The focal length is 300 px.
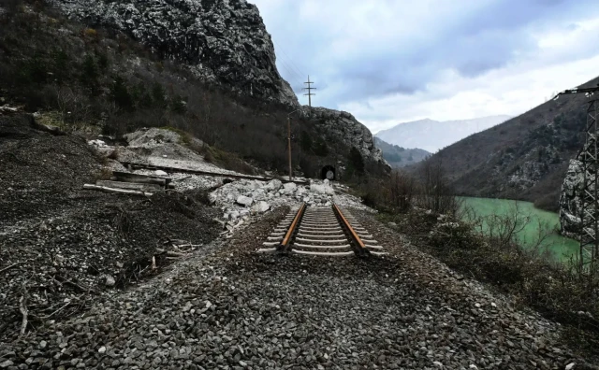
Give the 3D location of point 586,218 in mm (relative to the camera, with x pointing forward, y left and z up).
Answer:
(26859, -25667, -2973)

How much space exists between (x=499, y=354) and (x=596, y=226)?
621 inches

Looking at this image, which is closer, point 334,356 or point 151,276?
point 334,356

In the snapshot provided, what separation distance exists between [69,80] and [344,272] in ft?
138

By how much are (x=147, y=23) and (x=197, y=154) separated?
55379 millimetres

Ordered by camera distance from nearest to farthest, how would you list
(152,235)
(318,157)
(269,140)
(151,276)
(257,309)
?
(257,309), (151,276), (152,235), (269,140), (318,157)

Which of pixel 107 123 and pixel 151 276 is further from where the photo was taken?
pixel 107 123

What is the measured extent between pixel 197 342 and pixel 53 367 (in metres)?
1.09

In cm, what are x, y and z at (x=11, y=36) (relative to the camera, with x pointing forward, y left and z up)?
(3694, 3541, 1825)

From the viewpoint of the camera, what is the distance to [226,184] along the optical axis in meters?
14.2

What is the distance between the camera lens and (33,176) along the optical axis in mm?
7945

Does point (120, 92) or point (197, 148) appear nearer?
point (197, 148)

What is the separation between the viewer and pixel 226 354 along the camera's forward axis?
2676mm

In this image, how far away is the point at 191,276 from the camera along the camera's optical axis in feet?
14.0

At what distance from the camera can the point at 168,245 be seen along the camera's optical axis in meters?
6.32

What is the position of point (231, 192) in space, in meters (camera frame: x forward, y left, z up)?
(12.80, 2.89, -0.30)

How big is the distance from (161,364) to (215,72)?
72.6 m

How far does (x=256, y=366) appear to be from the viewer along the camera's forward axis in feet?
8.56

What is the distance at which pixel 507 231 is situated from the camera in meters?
10.6

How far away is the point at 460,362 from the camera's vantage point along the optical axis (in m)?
2.73

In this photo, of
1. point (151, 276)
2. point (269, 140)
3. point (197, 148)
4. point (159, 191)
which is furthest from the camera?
point (269, 140)

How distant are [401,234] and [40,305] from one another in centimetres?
774

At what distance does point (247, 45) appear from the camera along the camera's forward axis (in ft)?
241
